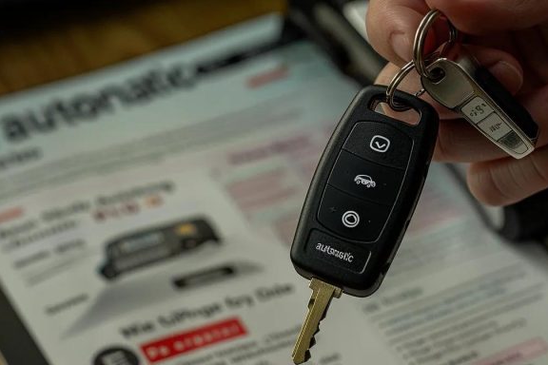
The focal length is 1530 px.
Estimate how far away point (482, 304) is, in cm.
62.7
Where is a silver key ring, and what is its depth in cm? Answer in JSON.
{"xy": [422, 41], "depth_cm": 54.5}
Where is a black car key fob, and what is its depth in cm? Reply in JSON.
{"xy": [363, 193], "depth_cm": 52.5}
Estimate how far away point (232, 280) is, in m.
0.64
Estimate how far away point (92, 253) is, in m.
0.65
